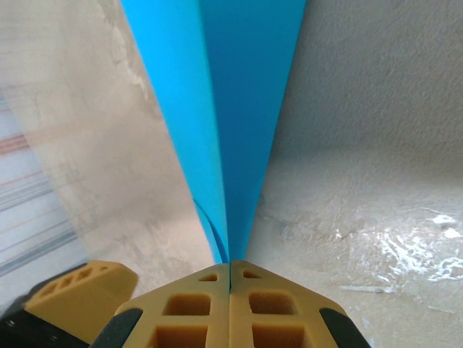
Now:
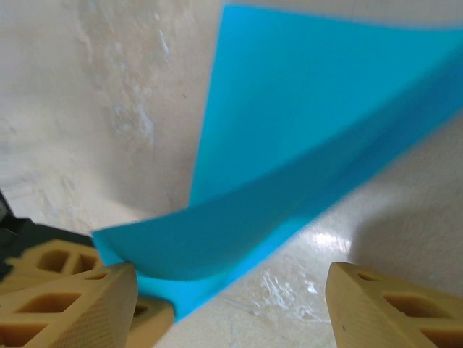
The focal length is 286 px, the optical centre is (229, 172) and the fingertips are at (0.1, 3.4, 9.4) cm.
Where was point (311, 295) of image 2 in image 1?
[452, 241]
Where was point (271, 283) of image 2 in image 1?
[395, 245]
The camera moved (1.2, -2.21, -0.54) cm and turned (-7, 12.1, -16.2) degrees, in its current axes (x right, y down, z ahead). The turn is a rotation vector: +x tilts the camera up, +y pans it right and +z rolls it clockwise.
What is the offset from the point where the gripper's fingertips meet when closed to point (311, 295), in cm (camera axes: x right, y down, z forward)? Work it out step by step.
Match in image 1: (452, 241)
Lens distortion: small
With the camera's turn undone = (452, 241) rotated by (7, -12.1, 16.2) degrees = (345, 242)
Parallax in y = 242 - 295 = -53 px
Pixels from centre = 242 - 172 = 70 px
Depth = (focal length × move down - pixels from centre × move ahead) / parallax = (286 × (-2.21) - 70 × (-0.54)) / (-53) = (-632.06 - (-37.8)) / (-53) = -594.26 / (-53) = 11.2 cm
Right of the camera = (x - centre x) × depth / focal length = (311 - 229) × 11.2 / 286 = 3.2 cm
Down from the camera = (y - centre y) × depth / focal length = (295 - 172) × 11.2 / 286 = 4.8 cm
Offset = (right, down, depth) - fingertips = (3.2, 4.8, 11.2) - (0.1, 3.4, 9.4) = (3.1, 1.4, 1.8) cm
Would the fingertips close on that exact spot? no
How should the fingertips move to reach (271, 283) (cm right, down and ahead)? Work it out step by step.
Match in image 1: (395, 245)
Lens distortion: small
With the camera's turn undone = (395, 245) rotated by (7, -12.1, 16.2) degrees = (301, 235)
Parallax in y = 235 - 283 = -48 px
Pixels from centre = 235 - 172 = 63 px
Depth = (focal length × move down - pixels from centre × move ahead) / parallax = (286 × (-2.21) - 63 × (-0.54)) / (-48) = (-632.06 - (-34.02)) / (-48) = -598.04 / (-48) = 12.5 cm
Right of the camera = (x - centre x) × depth / focal length = (271 - 229) × 12.5 / 286 = 1.8 cm
Down from the camera = (y - centre y) × depth / focal length = (283 - 172) × 12.5 / 286 = 4.9 cm
Offset = (right, down, depth) - fingertips = (1.8, 4.9, 12.5) - (0.1, 3.4, 9.4) = (1.7, 1.5, 3.1) cm
Would the fingertips close on that exact spot? no
